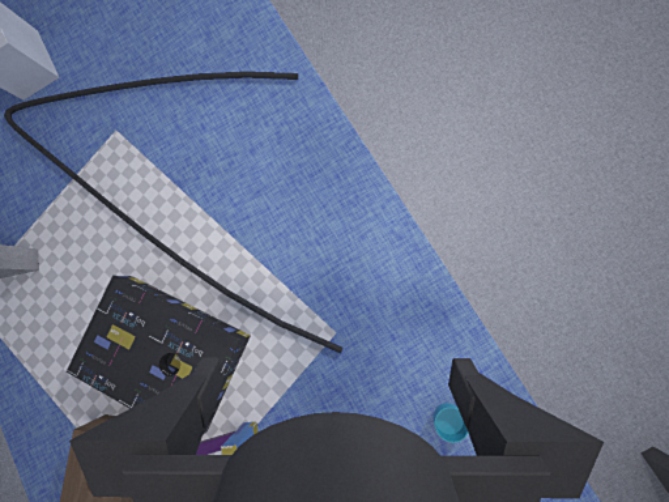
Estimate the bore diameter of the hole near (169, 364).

22 millimeters

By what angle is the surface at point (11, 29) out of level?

90 degrees

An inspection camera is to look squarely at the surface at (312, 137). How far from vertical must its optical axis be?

0 degrees

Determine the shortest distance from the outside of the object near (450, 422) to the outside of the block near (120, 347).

193 millimeters

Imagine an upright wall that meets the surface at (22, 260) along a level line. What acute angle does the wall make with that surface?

0 degrees

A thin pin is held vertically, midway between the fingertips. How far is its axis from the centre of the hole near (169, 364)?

181 millimeters

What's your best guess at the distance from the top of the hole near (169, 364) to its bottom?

13 millimeters

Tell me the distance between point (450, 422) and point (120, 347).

325 millimeters

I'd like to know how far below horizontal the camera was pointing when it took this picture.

81 degrees

